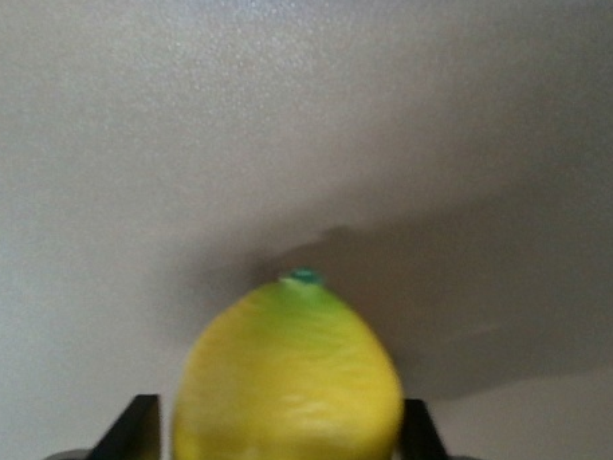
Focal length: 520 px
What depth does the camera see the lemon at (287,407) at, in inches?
4.7 in
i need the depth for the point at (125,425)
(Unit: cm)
13.3 cm
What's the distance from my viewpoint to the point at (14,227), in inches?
6.7 in
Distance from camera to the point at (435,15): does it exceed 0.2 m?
no
